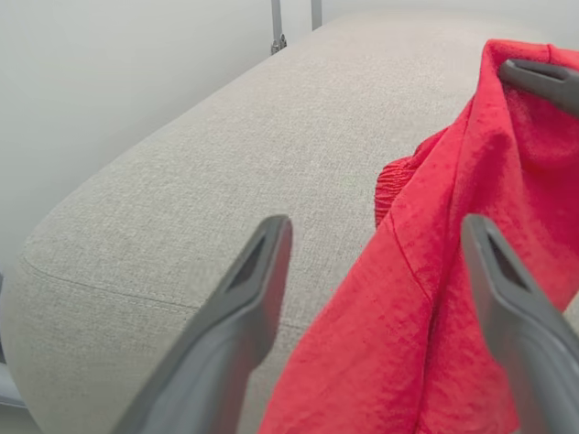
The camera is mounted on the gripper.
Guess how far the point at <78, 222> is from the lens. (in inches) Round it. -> about 16 inches
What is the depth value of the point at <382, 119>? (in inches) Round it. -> about 19 inches
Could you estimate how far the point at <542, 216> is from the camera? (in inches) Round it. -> about 7 inches
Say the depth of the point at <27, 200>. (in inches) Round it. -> about 28 inches
